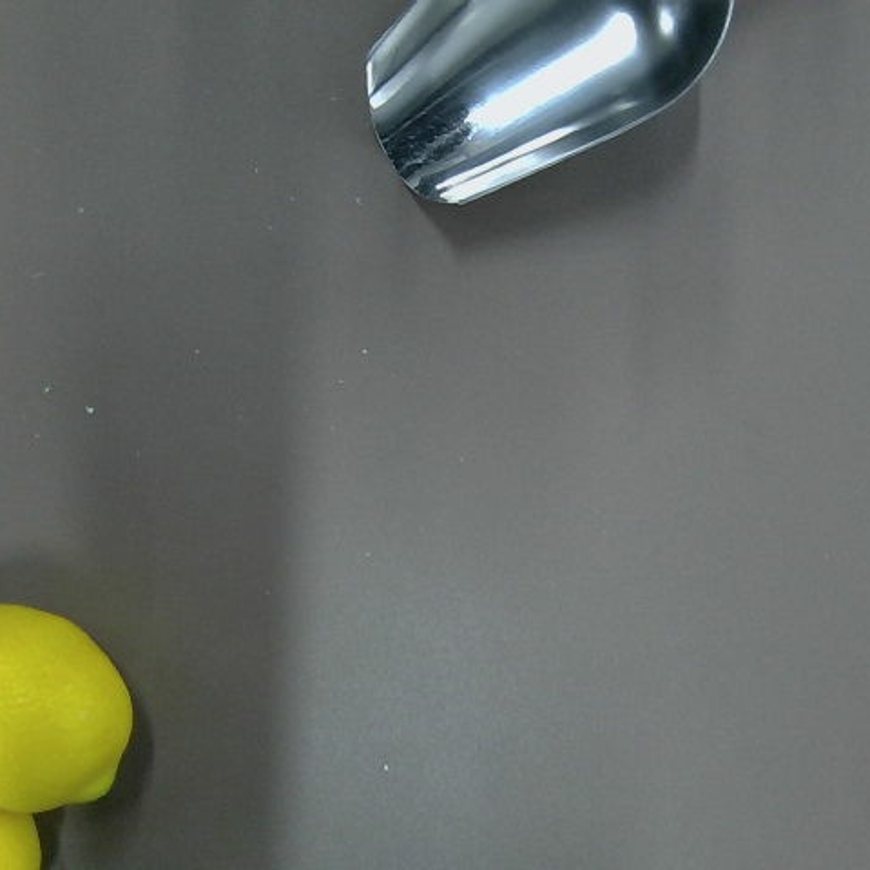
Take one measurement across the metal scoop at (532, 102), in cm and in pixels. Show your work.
Actual span ≈ 12.1 cm
Edge pixels: (368, 102), (675, 102)
Apparent span = 675 - 368 = 307 px
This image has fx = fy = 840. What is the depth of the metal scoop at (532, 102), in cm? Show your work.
Distance = focal length * actual span / apparent span = 840 * 12.1 / 307 = 33.1 cm
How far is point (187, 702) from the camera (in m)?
0.364
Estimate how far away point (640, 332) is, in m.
0.360
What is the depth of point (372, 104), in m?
0.340
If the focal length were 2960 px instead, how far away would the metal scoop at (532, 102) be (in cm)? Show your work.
Distance = focal length * actual span / apparent span = 2960 * 12.1 / 307 = 116.7 cm
